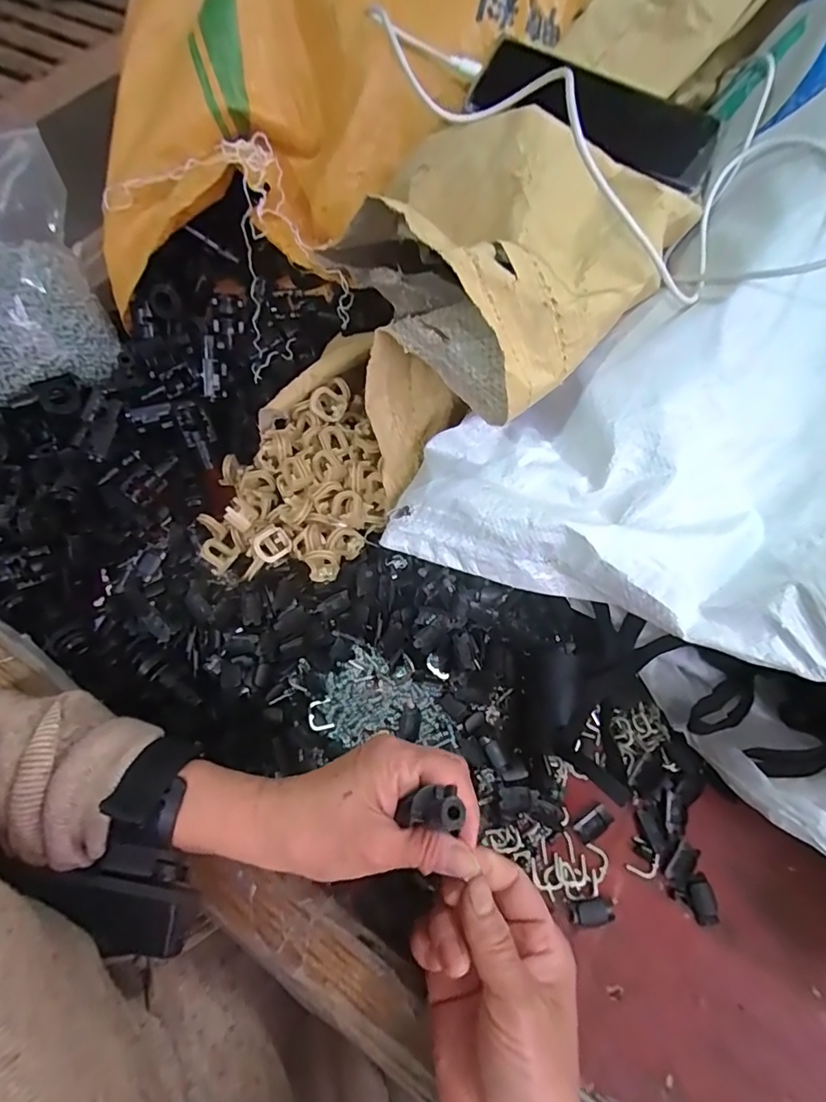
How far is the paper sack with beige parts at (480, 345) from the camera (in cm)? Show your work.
Edges: (606, 155), (205, 560)
Physical size ≈ 39.8 cm
Apparent size = √((606 - 205)² + (560 - 155)²) = 570 px
Focal length ≈ 520 px
Depth = focal length × physical size / apparent size = 520 × 39.8 / 570 = 36.3 cm
